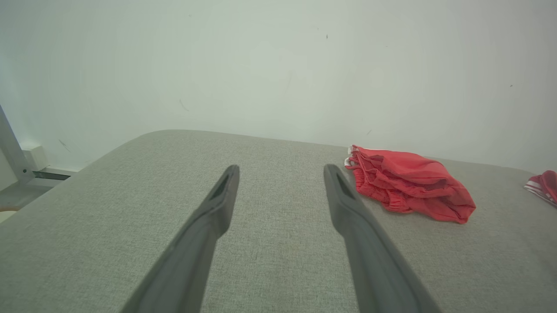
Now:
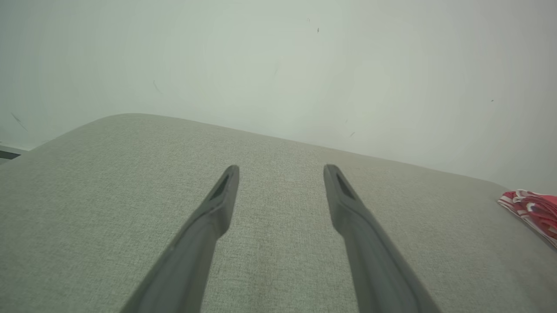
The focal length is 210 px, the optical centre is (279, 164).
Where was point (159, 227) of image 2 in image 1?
hidden
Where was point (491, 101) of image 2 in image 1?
[510, 86]
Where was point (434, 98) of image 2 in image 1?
[449, 90]
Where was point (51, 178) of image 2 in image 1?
[107, 188]
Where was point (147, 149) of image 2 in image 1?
[182, 160]
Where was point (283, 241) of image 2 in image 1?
[311, 231]
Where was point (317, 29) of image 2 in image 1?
[326, 36]
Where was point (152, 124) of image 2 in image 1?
[183, 138]
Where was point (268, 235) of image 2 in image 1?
[296, 227]
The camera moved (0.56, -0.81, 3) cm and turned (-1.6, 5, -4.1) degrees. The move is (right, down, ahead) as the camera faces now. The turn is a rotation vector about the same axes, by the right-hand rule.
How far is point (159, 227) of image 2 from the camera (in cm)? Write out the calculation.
Match in image 1: hidden, so can't triangulate
Depth by eye ≈ 21.0 cm
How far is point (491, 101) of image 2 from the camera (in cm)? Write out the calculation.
Match in image 1: (510, 86)
Lens distortion: too large to triangulate
Depth by eye ≈ 59.9 cm
